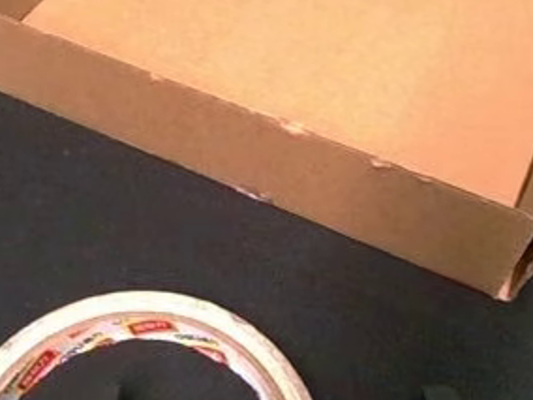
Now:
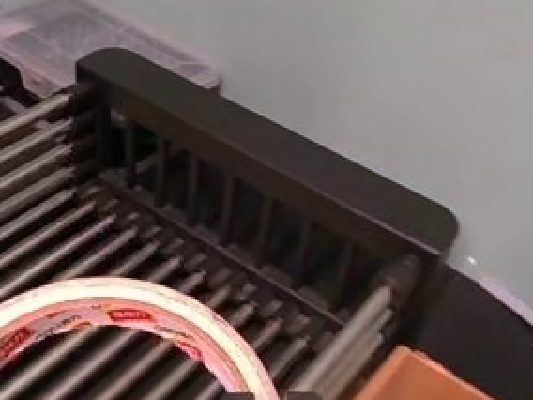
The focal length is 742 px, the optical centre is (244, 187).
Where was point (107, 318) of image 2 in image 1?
moved
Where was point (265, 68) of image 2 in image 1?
out of view
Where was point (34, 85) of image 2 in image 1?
out of view
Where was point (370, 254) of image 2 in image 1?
out of view
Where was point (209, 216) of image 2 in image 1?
out of view
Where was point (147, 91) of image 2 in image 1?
out of view
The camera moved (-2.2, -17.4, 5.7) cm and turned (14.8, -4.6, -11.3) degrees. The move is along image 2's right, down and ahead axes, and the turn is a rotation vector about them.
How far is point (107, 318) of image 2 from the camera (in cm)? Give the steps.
In image 1: it moved, so can't triangulate
Depth by eye ≈ 19.4 cm
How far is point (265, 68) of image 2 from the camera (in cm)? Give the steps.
In image 1: out of view, so can't triangulate
Depth by eye ≈ 45.0 cm
